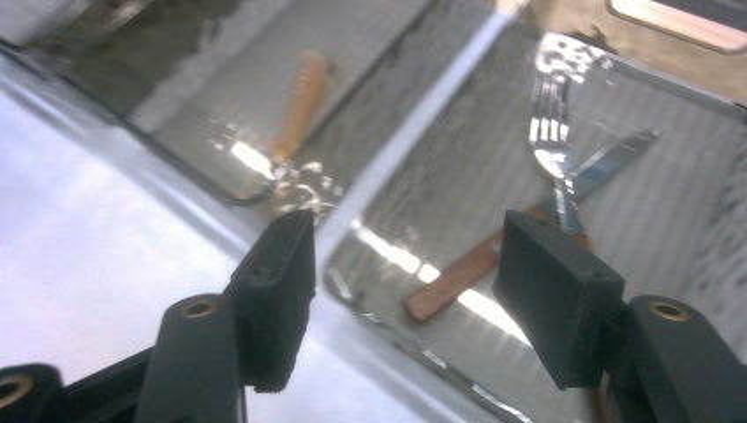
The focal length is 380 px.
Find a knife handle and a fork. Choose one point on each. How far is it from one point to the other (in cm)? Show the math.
Knife handle: pixel (434, 295), depth ≈ 20.7 cm
Fork: pixel (548, 127), depth ≈ 25.7 cm
Offset in the image plane ≈ 13.3 cm
Depth offset = 25.7 − 20.7 = 5.0 cm
Distance = √(offset in the image plane² + depth offset²) = √(13.3² + 5.0²) = 14.2 cm
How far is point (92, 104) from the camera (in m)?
0.199
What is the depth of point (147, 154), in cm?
27.6
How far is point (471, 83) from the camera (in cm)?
20.0
